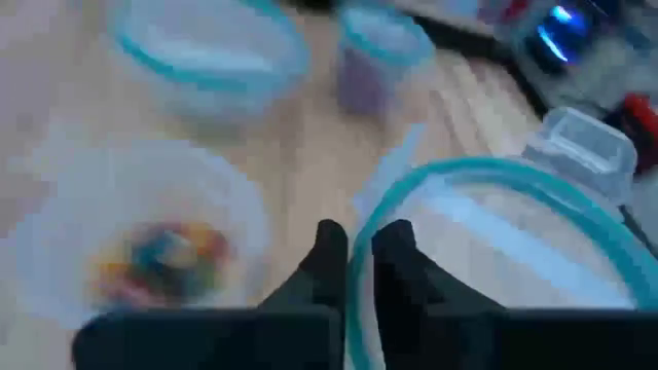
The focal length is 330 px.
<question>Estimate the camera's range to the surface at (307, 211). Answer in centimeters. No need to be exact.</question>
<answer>I'd estimate 30 centimeters.</answer>
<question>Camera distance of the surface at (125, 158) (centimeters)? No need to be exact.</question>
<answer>28 centimeters.</answer>
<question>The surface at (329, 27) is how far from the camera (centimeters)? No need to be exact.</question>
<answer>The camera is 52 centimeters from the surface at (329, 27).</answer>
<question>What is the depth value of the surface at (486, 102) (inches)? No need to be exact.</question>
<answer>About 21 inches from the camera.</answer>
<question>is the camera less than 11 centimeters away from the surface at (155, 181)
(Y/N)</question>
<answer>N</answer>
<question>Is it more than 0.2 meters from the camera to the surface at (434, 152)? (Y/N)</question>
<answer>Y</answer>
